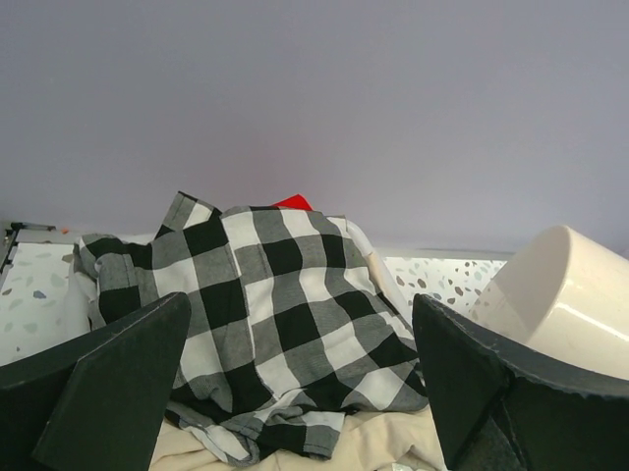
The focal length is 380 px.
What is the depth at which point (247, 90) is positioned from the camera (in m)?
0.426

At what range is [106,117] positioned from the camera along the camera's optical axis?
0.424 m

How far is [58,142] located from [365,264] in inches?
15.37

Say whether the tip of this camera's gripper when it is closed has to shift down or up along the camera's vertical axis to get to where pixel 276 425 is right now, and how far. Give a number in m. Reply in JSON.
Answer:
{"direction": "down", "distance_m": 0.130}

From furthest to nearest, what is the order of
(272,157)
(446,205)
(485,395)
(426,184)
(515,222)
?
(515,222)
(446,205)
(426,184)
(272,157)
(485,395)

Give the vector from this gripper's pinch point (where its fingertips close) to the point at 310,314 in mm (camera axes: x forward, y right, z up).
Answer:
(245, -3, -53)

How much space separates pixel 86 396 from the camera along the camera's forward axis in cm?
8.2

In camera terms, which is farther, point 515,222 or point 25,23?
point 515,222

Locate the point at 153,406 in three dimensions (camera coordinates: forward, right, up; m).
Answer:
(0.115, -0.051, -0.051)

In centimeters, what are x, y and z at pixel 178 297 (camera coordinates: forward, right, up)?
(13.7, -5.1, -2.1)

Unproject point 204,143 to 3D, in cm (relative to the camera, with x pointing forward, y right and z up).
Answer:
(47.2, -14.3, 11.7)

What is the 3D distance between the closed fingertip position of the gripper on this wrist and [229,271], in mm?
235

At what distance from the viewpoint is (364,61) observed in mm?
420

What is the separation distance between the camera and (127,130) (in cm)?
44.0

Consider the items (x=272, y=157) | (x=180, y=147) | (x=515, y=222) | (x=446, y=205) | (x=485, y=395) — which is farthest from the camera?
(x=515, y=222)

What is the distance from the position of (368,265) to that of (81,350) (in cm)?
41.9

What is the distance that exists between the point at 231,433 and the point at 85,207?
380 millimetres

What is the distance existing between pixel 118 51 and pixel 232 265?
0.238 m

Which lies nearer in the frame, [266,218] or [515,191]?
[266,218]

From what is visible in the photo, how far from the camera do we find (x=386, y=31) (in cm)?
39.8

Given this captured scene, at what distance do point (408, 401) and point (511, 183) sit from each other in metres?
0.436

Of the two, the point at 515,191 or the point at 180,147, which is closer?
the point at 180,147

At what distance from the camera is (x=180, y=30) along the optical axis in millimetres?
365

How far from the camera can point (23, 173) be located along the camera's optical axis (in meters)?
0.460

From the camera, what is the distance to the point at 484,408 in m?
0.085

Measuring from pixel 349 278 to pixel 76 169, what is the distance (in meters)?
0.364

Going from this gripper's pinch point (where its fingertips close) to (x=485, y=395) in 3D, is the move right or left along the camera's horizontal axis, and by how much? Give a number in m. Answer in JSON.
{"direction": "right", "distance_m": 0.045}
